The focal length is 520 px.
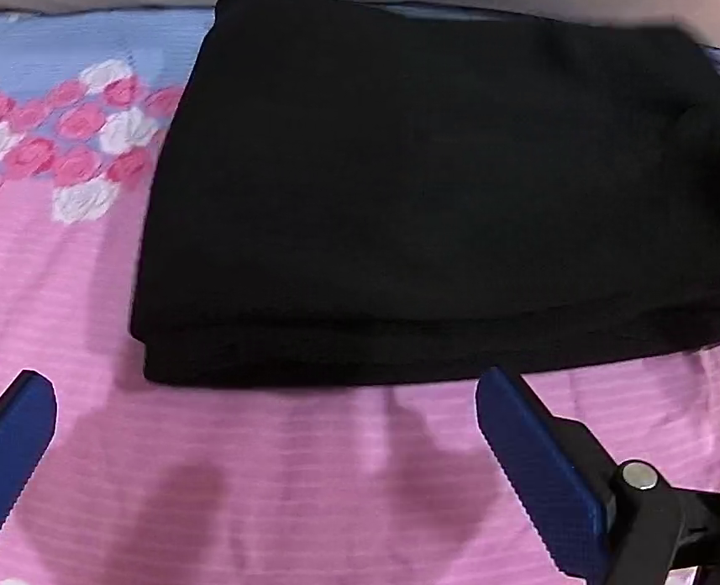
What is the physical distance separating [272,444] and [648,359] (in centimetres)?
18.5

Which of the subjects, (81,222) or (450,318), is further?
(81,222)

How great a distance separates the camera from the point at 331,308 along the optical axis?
0.174m

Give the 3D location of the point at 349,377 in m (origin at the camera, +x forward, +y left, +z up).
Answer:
(0.198, 0.003, -0.033)

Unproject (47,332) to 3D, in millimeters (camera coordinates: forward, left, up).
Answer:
(192, 132, -21)

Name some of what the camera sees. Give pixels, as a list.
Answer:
- folded black pants [434,194]

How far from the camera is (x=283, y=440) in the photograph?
18.8 cm

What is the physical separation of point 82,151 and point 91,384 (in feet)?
0.467

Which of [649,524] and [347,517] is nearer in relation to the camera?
[649,524]

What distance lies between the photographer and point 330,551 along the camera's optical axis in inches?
6.59

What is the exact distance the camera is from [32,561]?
14.2cm

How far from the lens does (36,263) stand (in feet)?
0.682

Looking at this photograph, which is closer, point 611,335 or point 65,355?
point 65,355

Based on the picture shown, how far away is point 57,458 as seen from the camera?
0.165 meters

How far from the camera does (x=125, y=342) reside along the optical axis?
0.647 feet

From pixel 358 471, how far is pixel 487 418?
8.3 centimetres

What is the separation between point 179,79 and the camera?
11.46 inches

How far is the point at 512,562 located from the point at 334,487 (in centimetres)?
7.6
